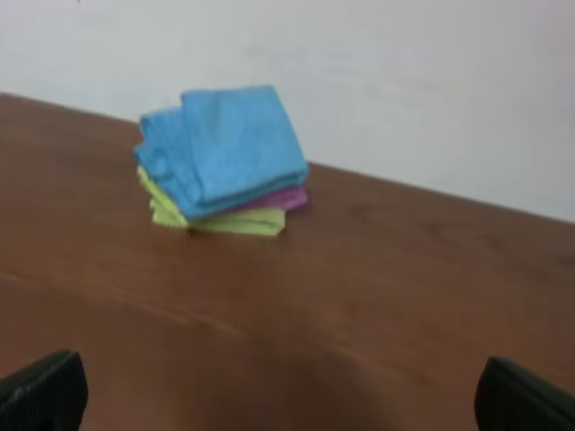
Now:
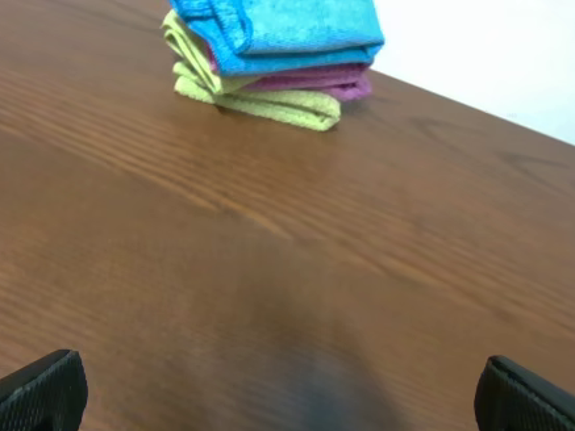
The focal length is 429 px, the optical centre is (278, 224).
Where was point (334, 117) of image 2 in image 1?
[281, 225]
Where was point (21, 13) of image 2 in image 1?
[22, 168]
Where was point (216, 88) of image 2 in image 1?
[183, 223]
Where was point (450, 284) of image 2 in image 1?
[377, 358]
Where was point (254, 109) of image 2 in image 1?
[217, 227]
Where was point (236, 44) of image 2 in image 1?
[193, 197]
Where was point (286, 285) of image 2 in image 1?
[249, 381]
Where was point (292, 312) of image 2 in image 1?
[254, 403]
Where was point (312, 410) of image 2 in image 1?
out of view
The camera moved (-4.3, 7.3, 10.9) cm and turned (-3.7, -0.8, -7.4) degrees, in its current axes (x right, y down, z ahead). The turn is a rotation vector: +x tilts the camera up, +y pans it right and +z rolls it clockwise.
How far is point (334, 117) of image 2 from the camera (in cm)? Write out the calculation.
In image 1: (281, 225)
Lens distortion: small
With the camera's turn undone = (281, 225) rotated by (3.7, 0.8, 7.4) degrees = (289, 198)
Parallax in y = 198 - 117 = 81 px
Pixels from centre = 198 - 224 = -26 px
Depth = (focal length * move down - pixels from centre * move ahead) / parallax = (429 * 7.3 - (-26) * 10.9) / 81 = (3131.7 - (-283.4)) / 81 = 3415.1 / 81 = 42.2 cm
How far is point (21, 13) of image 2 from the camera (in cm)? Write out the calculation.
In image 1: (22, 168)
Lens distortion: small
With the camera's turn undone = (22, 168) rotated by (3.7, 0.8, 7.4) degrees = (38, 108)
Parallax in y = 108 - 13 = 95 px
Pixels from centre = 108 - 224 = -116 px
Depth = (focal length * move down - pixels from centre * move ahead) / parallax = (429 * 7.3 - (-116) * 10.9) / 95 = (3131.7 - (-1264.4)) / 95 = 4396.1 / 95 = 46.3 cm
